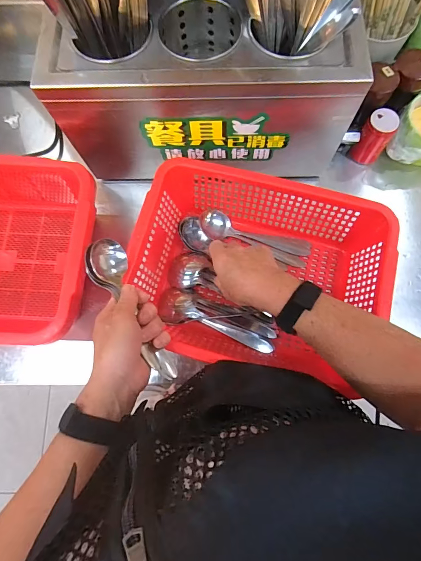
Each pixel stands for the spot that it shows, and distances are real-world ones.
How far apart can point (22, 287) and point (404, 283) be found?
2.001 ft

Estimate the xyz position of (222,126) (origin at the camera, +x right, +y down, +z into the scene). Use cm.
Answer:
(1.6, -20.9, 44.4)

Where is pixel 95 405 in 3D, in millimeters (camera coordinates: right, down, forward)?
(-107, 117, 323)

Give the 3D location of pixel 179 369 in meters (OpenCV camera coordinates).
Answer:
(-0.045, 0.133, 0.511)

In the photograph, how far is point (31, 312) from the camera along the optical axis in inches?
21.06

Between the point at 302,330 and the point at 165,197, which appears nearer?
the point at 302,330

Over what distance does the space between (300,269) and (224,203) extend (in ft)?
0.537

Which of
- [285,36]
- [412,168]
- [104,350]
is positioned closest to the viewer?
[104,350]

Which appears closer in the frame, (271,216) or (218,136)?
(218,136)

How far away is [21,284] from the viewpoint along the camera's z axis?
536mm

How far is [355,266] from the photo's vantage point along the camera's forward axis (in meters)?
0.503

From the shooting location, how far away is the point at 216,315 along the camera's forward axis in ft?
1.665

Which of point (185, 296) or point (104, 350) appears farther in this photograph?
point (185, 296)

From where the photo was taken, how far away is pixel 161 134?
1.506ft

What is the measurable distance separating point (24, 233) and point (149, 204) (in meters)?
0.237

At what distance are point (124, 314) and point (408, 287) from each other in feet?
1.465

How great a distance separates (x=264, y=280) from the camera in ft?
1.321

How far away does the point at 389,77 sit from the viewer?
19.57 inches

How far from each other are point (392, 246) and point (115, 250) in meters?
0.357

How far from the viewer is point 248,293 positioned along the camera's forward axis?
0.409 meters

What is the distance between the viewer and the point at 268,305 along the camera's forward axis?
1.288ft

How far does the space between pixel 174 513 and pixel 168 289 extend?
1.252ft

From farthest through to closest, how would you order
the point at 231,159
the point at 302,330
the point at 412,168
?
the point at 412,168 > the point at 231,159 > the point at 302,330
